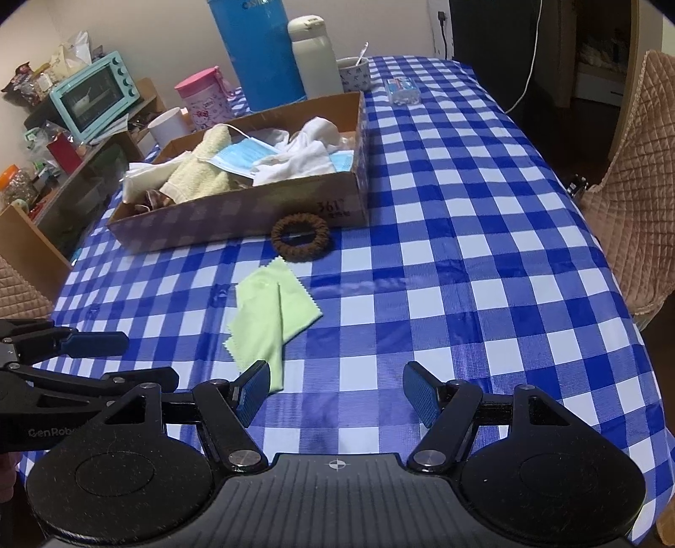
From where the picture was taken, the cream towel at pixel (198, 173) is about 0.348 metres away.
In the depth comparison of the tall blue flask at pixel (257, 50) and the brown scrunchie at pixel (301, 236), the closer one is the brown scrunchie.
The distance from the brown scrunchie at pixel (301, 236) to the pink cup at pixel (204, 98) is 0.431 metres.
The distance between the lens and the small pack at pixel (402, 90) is 0.445 metres.
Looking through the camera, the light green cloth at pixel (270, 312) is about 0.259 metres away.
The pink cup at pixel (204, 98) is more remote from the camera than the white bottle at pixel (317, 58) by 0.080 metres.
